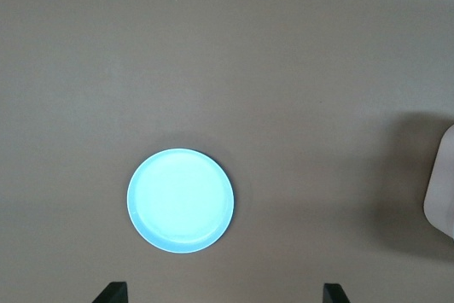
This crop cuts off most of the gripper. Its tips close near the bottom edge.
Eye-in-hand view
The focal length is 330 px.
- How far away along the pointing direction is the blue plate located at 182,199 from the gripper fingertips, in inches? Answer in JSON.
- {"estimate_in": 16.7}
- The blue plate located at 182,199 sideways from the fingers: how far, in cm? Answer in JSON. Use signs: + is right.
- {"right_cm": -10.3}
